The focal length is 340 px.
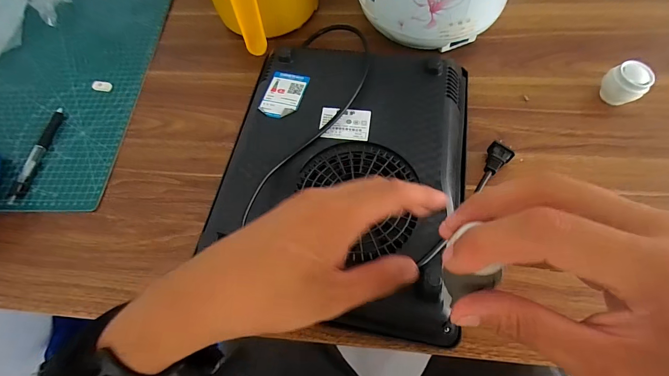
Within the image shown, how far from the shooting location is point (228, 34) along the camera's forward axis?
56.0cm

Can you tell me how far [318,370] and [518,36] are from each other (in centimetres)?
56.0

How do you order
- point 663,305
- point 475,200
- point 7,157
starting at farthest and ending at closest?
point 7,157 > point 475,200 > point 663,305

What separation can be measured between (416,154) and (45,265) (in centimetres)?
43.0

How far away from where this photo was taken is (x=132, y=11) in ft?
1.862

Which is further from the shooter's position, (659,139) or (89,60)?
(89,60)

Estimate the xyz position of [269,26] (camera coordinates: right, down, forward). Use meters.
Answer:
(-0.093, -0.232, 0.484)

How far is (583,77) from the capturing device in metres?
0.449

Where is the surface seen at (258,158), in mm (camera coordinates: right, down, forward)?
(-83, -32, 367)

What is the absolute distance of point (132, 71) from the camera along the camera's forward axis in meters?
0.511

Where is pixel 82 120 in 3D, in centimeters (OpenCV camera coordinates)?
(-35.0, -9.4, 46.8)

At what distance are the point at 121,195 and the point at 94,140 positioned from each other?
0.353 feet

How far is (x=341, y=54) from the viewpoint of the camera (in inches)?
16.93

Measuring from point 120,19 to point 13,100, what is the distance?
0.659ft

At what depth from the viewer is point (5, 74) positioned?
52.2cm

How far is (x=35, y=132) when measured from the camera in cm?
47.8

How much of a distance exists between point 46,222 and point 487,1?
59.4 cm

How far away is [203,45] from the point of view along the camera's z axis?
0.551 meters

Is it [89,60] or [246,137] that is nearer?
[246,137]

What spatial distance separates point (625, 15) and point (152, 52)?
70.5 cm

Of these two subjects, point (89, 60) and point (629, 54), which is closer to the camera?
point (629, 54)

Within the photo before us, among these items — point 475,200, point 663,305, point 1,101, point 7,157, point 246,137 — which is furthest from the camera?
point 1,101

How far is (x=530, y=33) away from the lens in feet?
1.577
